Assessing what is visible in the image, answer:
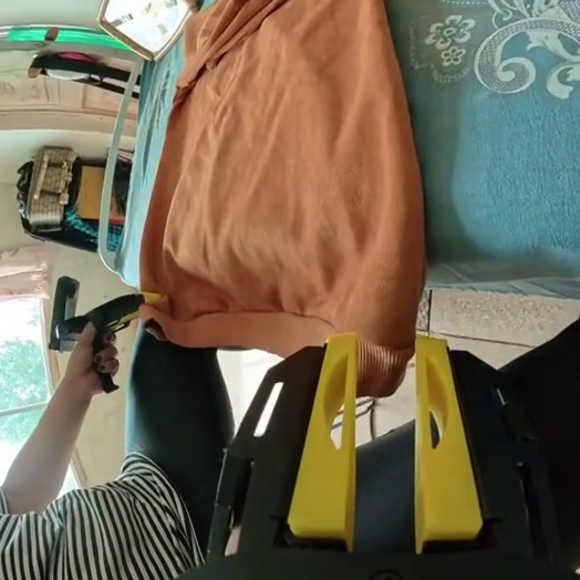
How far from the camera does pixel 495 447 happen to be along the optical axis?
0.058m

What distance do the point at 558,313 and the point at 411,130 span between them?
0.571m

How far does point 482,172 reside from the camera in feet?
0.476

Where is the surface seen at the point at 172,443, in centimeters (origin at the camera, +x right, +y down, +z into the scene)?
(-19.2, 21.8, 43.0)

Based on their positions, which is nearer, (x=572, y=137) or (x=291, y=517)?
(x=291, y=517)

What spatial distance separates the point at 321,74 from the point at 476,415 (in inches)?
10.21

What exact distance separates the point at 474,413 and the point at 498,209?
0.402ft

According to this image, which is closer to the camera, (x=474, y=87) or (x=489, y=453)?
(x=489, y=453)

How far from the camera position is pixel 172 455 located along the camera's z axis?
421 millimetres

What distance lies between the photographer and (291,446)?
2.87 inches

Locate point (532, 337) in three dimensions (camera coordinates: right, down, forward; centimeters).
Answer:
(51.1, 8.5, 51.5)

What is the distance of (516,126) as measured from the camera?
12.7cm

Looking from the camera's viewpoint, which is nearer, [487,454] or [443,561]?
[443,561]

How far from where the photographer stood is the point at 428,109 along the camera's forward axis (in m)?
0.175

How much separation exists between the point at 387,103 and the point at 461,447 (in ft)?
0.659

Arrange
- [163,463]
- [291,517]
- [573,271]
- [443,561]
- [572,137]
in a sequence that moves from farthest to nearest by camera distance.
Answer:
[163,463], [573,271], [572,137], [291,517], [443,561]

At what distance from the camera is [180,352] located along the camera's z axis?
50.3 centimetres

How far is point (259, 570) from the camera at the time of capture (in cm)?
4.2

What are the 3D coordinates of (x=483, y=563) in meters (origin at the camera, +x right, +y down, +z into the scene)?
(0.030, 0.047, 0.032)

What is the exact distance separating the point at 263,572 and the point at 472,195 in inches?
7.35

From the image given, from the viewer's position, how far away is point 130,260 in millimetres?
954

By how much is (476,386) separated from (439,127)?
16.5cm

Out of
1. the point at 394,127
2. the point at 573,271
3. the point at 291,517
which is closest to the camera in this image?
the point at 291,517
